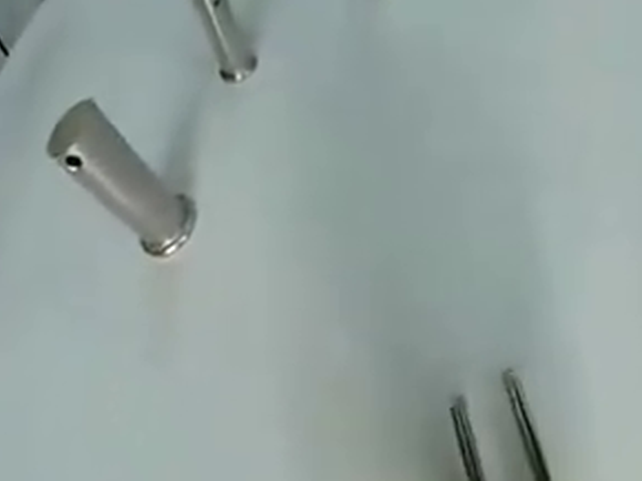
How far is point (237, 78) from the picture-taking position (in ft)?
0.68

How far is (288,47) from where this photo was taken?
0.21 metres

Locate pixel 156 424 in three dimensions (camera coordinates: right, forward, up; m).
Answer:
(-0.060, 0.146, -0.058)

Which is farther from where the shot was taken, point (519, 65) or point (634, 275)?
point (519, 65)

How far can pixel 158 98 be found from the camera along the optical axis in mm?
220

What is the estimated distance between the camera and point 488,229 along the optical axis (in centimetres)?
14.4

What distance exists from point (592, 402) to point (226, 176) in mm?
151

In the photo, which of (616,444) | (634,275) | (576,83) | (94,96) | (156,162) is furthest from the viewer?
(94,96)

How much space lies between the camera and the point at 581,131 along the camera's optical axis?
0.15 meters

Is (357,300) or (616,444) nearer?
(616,444)

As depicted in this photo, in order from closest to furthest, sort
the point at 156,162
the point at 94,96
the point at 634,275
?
the point at 634,275 → the point at 156,162 → the point at 94,96

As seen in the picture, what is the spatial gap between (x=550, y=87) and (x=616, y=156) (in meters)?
0.04

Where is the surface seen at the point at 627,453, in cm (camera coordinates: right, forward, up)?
(8.4, 10.2, -6.0)

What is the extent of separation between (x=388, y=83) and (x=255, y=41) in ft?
0.26

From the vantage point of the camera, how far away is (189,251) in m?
0.17

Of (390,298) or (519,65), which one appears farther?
(519,65)

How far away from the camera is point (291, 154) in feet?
0.59

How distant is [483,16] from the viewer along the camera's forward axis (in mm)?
194

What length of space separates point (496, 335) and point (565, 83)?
0.363ft

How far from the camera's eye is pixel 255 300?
0.15 meters

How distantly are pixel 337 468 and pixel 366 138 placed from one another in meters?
0.11

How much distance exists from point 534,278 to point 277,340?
0.08 metres

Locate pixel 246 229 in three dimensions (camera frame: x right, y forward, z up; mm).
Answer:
(-27, 168, 4)
